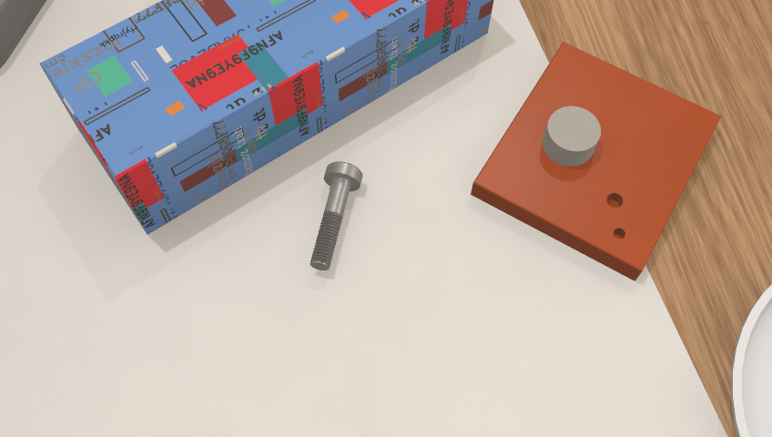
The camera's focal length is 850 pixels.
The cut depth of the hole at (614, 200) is 0.6 cm.
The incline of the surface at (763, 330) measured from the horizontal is 32°.
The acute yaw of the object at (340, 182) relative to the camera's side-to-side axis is 78°.
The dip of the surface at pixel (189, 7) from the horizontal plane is 0°.
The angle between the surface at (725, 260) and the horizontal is 0°.
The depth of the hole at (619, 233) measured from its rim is 0.5 cm.
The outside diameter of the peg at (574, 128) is 2.1 cm.
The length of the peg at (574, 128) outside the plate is 1.2 cm.
